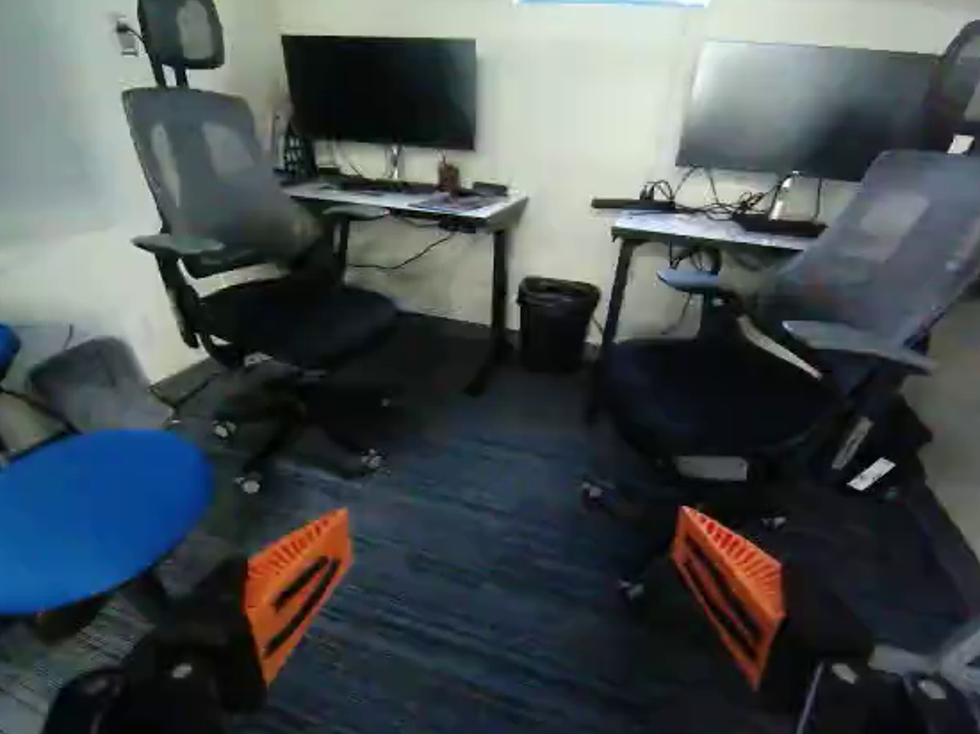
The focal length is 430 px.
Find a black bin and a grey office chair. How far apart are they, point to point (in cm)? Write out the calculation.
Black bin: pixel (556, 326), depth ≈ 203.2 cm
Grey office chair: pixel (223, 164), depth ≈ 121.3 cm
Gap across the image ≈ 109.6 cm
Depth gap = 203.2 - 121.3 = 81.9 cm
Straight-line distance = √(gap across the image² + depth gap²) = √(109.6² + 81.9²) = 136.8 cm
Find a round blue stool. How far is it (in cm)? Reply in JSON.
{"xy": [77, 519], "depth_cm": 57.1}
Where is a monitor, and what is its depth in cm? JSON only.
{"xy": [378, 91], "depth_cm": 173.2}
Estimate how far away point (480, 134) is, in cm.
191.2
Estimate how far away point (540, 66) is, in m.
1.699
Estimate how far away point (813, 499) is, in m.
1.502
